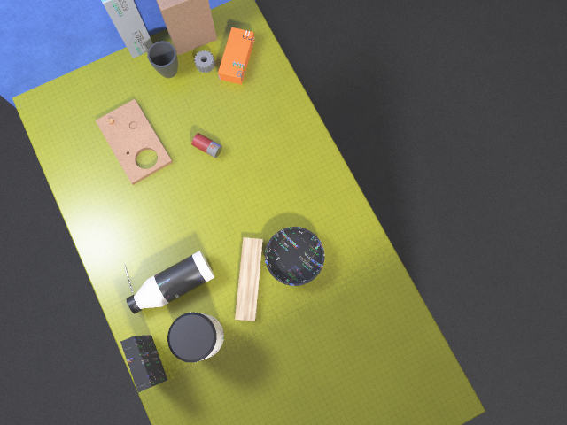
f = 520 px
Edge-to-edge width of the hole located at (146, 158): 41 mm
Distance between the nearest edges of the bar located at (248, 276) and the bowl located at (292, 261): 13 mm
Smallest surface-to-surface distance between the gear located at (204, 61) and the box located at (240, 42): 16 mm
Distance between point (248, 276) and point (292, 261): 81 mm
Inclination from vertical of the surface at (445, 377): 90°
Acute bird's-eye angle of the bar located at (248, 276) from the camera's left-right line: 85°
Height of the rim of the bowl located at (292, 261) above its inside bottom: 23 mm
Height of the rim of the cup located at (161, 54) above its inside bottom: 57 mm
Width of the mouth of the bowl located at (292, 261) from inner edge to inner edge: 95 mm
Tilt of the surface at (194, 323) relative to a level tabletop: 0°
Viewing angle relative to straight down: 13°
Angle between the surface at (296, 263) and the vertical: 90°
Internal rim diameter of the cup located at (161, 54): 45 mm
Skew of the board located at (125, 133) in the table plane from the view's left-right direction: 58°
